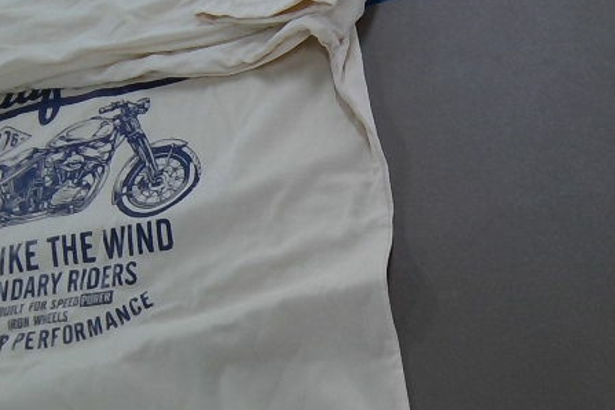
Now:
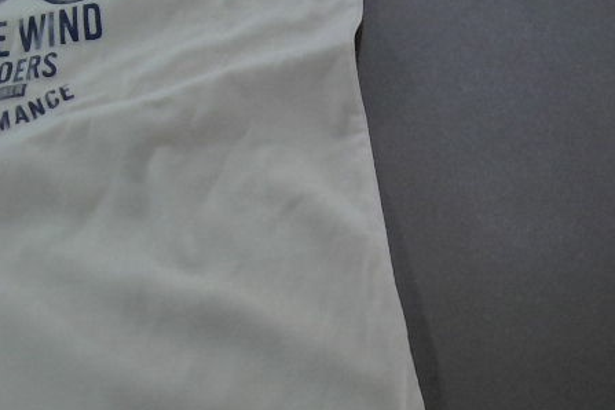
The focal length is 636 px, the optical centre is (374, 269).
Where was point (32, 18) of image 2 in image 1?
[113, 230]
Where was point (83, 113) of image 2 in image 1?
[163, 328]
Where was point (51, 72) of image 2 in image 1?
[132, 280]
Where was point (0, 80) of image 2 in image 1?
[90, 285]
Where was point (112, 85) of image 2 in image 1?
[184, 296]
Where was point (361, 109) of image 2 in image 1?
[393, 329]
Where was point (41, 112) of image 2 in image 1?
[127, 318]
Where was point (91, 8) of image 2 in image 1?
[163, 223]
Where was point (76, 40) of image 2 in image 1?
[151, 250]
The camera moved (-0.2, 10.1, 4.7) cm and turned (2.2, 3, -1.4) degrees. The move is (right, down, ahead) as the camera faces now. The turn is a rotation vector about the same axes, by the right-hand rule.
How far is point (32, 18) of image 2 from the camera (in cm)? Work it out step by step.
Match in image 1: (113, 230)
Lens distortion: small
Without the rotation = (113, 230) rotated by (-2.2, -3, 1.4) degrees = (74, 247)
Parallax in y = 247 − 18 = 229 px
Pixels from centre = 247 − 269 = -22 px
Depth = (focal length × move down − pixels from centre × move ahead) / parallax = (636 × 10.1 − (-22) × 4.7) / 229 = (6423.6 − (-103.4)) / 229 = 6527 / 229 = 28.5 cm
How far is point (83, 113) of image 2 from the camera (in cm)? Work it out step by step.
Match in image 1: (163, 328)
Lens distortion: small
Without the rotation = (163, 328) rotated by (-2.2, -3, 1.4) degrees = (123, 348)
Parallax in y = 348 − 113 = 235 px
Pixels from centre = 348 − 269 = 79 px
Depth = (focal length × move down − pixels from centre × move ahead) / parallax = (636 × 10.1 − 79 × 4.7) / 235 = (6423.6 − 371.3) / 235 = 6052.3 / 235 = 25.8 cm
